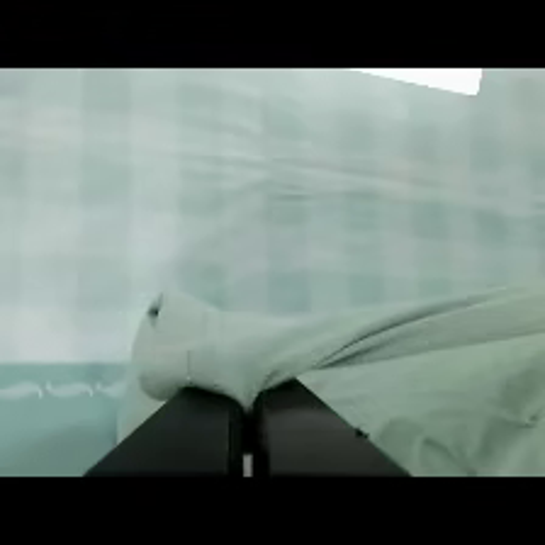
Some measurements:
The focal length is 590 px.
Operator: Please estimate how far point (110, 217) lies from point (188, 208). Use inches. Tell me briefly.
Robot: Roughly 2.5 inches.
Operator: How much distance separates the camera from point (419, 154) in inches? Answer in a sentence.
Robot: It's roughly 22.6 inches from the lens.
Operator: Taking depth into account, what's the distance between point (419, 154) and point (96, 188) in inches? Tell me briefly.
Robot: ~12.3 inches
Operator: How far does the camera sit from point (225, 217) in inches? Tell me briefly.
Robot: Estimated at 19.3 inches.
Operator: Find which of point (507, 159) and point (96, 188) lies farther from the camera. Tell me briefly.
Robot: Point (507, 159), I'd say.
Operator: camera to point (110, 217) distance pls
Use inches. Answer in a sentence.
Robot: It's about 18.0 inches away.
